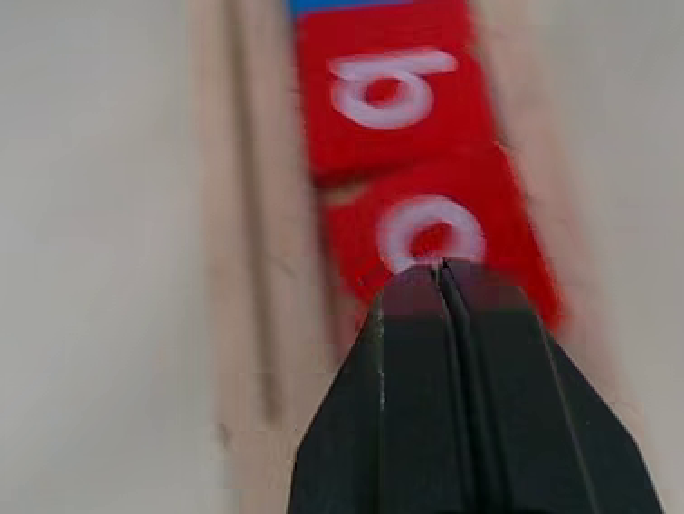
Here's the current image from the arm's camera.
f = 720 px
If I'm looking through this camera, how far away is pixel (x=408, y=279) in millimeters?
84 mm.

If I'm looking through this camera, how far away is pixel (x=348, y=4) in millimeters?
120 mm.

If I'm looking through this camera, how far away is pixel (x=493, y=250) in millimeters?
104 mm.

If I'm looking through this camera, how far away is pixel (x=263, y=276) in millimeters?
115 mm.

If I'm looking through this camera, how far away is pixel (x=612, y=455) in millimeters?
62 mm.

